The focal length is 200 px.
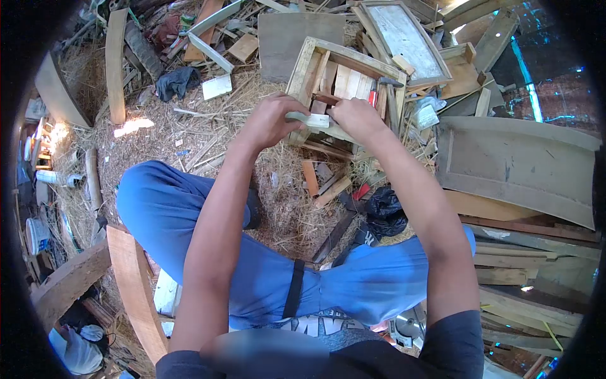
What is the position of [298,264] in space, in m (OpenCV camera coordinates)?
(-0.027, 0.163, 0.440)

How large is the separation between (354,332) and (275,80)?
30.19 inches

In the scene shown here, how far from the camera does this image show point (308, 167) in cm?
65.4

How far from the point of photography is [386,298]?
1.242 ft

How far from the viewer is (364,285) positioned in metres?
0.38

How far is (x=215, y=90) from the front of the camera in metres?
0.61

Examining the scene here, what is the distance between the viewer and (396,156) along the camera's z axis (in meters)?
0.30

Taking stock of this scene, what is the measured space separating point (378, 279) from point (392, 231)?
1.008 feet

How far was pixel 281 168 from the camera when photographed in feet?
2.17

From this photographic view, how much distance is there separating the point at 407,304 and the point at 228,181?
46.8 cm

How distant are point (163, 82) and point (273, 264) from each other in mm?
761

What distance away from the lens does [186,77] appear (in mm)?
545

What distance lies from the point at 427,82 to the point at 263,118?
1.725 ft

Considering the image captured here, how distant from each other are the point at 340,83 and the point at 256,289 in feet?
1.69

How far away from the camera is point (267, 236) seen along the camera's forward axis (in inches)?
27.05

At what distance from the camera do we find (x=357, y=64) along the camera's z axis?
0.40 m

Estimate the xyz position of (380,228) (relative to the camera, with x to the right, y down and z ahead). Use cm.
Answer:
(26.0, 12.4, 68.4)

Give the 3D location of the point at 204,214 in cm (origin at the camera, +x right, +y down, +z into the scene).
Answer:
(-16.0, 3.0, 26.4)
